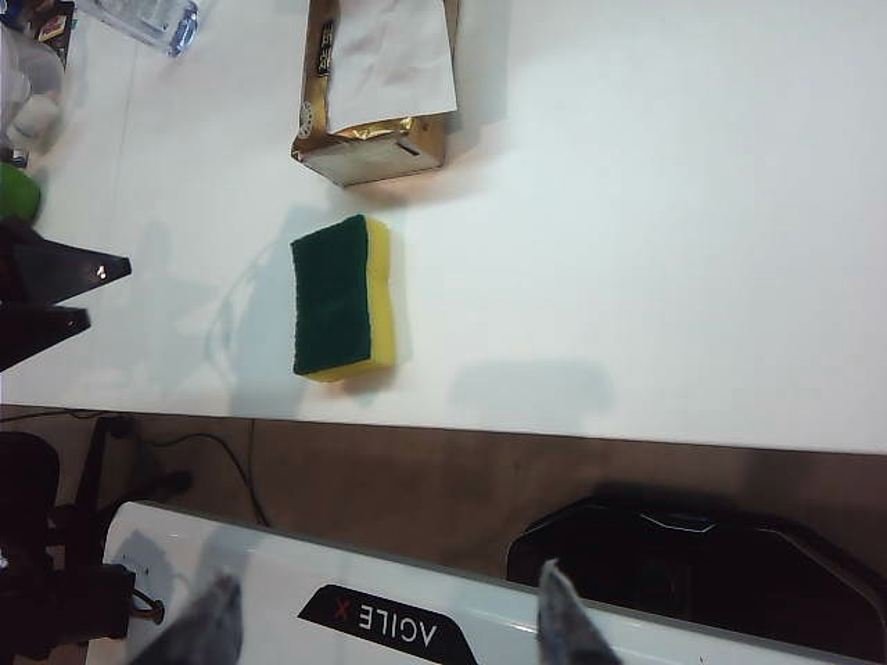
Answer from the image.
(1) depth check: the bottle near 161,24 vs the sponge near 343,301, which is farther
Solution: the bottle
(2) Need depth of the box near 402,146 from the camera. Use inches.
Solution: 16.0 inches
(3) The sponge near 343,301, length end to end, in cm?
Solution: 10.7 centimeters
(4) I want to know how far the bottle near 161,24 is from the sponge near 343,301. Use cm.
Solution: 42.0 centimeters
